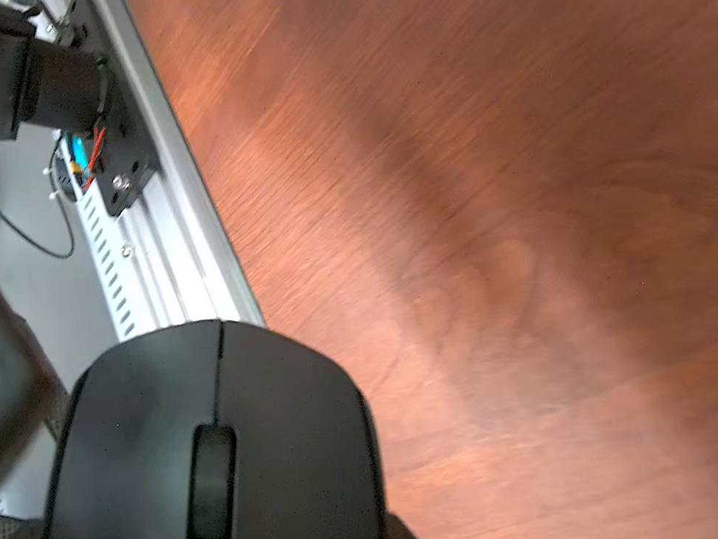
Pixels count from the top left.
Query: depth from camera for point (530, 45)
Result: Approximately 21.6 centimetres.
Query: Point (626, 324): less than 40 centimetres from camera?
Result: Yes.
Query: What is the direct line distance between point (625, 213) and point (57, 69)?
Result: Approximately 35.9 centimetres.
